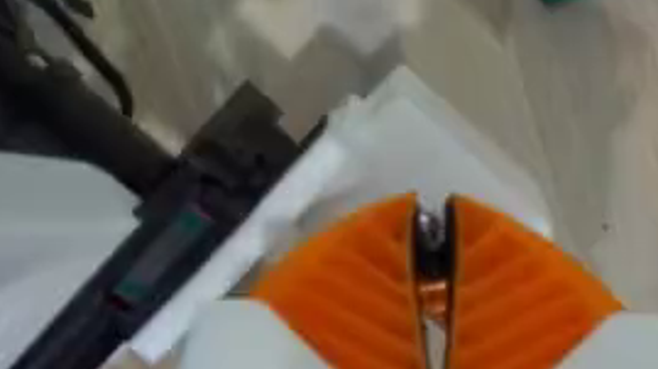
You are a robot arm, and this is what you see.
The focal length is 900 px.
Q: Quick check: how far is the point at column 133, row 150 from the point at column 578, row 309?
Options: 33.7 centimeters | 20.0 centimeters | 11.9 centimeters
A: 11.9 centimeters
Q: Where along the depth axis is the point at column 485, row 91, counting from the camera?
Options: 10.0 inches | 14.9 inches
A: 14.9 inches
